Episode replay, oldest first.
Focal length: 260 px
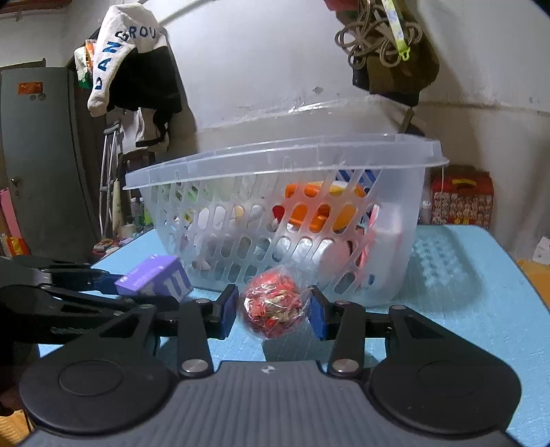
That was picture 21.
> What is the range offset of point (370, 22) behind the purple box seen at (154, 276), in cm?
33.5
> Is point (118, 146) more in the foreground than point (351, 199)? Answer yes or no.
no
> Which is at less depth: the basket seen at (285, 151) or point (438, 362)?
point (438, 362)
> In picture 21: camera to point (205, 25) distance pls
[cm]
92.7
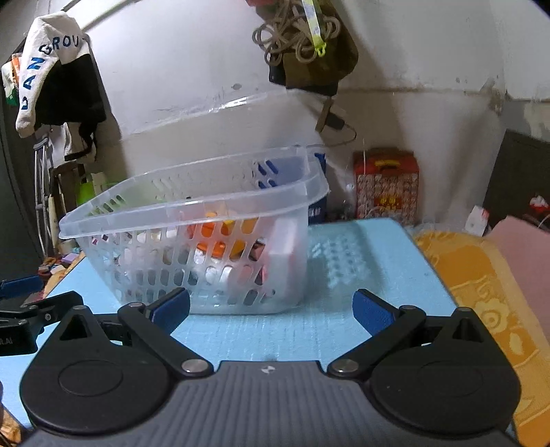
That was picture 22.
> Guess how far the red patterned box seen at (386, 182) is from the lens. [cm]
91.5
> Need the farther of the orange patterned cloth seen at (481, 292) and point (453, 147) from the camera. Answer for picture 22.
point (453, 147)
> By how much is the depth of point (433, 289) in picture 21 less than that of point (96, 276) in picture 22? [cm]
15.8
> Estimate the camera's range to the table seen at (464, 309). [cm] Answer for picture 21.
15.7
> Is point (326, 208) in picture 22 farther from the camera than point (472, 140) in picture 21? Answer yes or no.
yes
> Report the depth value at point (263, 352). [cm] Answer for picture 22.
20.2
